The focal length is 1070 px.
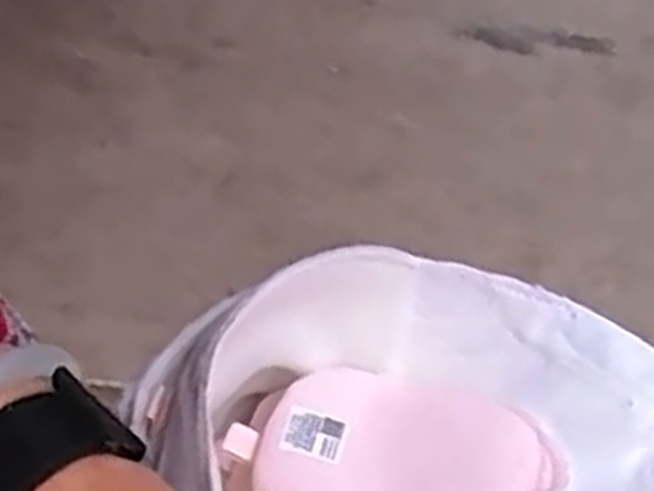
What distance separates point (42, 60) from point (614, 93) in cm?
70.0

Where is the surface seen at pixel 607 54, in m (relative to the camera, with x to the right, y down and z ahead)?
(0.357, -0.242, 1.373)

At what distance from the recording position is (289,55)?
53.79 inches

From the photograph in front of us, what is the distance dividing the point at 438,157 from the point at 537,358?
0.762 metres

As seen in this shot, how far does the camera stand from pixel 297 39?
1386 millimetres

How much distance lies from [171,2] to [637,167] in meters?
0.633

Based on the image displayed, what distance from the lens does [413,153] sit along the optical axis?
1.211m

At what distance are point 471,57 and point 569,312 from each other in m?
0.982

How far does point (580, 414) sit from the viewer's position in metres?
0.439

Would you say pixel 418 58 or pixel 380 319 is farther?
pixel 418 58

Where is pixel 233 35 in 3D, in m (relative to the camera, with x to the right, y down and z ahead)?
(-0.117, -0.265, 1.384)

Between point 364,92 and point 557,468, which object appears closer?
point 557,468

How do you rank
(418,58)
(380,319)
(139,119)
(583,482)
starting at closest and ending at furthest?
1. (583,482)
2. (380,319)
3. (139,119)
4. (418,58)

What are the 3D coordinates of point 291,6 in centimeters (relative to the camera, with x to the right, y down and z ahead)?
(-4.6, -31.9, 146.0)

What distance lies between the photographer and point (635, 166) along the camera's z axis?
4.268 ft

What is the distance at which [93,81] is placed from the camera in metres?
1.290

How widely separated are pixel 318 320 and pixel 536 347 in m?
0.094

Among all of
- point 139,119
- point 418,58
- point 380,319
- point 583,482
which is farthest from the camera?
point 418,58

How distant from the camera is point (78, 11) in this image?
1.411 metres

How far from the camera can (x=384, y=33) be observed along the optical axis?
1445 millimetres

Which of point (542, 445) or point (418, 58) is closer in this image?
point (542, 445)

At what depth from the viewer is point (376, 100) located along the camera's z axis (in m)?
1.298

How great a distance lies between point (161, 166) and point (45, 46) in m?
0.275
